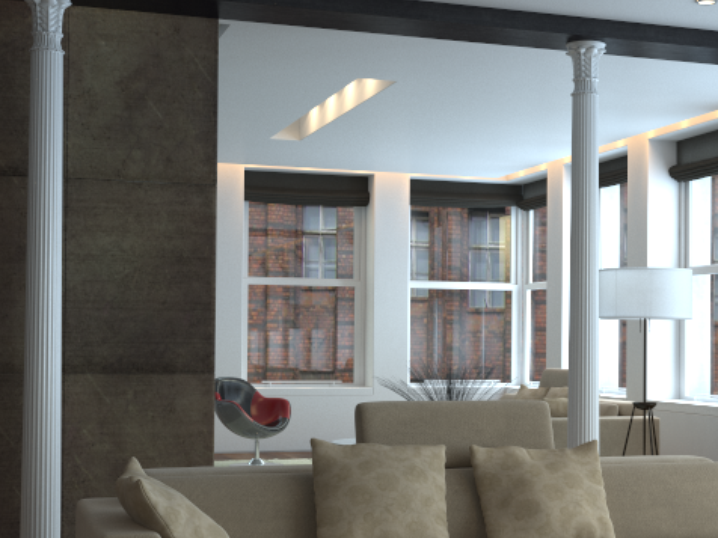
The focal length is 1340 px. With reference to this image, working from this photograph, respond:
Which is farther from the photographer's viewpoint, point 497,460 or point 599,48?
point 599,48

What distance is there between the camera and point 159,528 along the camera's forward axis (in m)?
4.13

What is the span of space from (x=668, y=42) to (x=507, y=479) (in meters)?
3.59

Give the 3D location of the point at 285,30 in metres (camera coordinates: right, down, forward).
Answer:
(-0.42, -1.40, 7.98)

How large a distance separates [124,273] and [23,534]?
142cm

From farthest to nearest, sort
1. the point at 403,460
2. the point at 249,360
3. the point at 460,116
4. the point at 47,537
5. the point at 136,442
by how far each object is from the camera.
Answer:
1. the point at 249,360
2. the point at 460,116
3. the point at 136,442
4. the point at 47,537
5. the point at 403,460

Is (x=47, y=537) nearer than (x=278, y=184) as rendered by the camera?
Yes

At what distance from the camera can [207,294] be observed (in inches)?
285

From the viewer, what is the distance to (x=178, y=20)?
7.28m

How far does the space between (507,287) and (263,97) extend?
19.3ft

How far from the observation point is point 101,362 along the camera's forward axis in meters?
7.08

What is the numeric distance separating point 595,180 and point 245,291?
743cm

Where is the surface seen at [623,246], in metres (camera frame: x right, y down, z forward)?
(2.60, -0.22, 12.99)

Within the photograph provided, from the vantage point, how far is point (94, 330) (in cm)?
708

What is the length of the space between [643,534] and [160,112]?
11.7 feet

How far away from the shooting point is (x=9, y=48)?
7.04 meters

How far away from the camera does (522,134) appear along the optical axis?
11.7m

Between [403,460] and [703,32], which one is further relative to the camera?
[703,32]

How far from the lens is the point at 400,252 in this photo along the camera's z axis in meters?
14.7

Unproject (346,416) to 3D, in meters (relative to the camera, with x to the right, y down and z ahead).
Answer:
(-0.13, 1.59, 14.40)

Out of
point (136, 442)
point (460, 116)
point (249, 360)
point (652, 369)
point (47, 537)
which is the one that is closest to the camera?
point (47, 537)

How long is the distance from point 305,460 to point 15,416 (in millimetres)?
6227

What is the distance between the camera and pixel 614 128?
11247 millimetres
